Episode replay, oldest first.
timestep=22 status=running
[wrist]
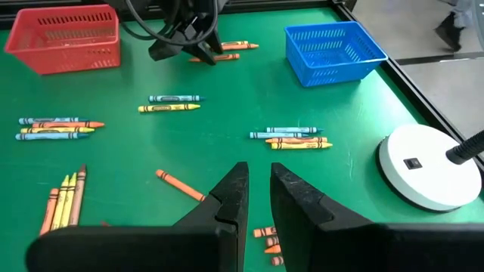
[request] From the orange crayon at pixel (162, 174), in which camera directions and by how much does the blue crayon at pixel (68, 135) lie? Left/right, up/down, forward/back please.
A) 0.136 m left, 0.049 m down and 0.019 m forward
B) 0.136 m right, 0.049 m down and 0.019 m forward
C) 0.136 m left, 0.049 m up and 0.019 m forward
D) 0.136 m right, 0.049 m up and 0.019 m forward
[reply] C) 0.136 m left, 0.049 m up and 0.019 m forward
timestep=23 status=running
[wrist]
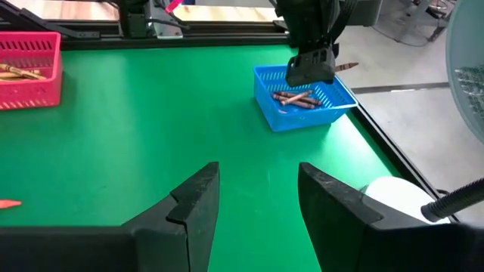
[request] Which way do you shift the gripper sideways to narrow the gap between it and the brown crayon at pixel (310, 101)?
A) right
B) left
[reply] A) right
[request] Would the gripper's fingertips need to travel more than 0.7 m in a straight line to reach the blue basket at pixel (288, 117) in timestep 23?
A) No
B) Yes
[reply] A) No
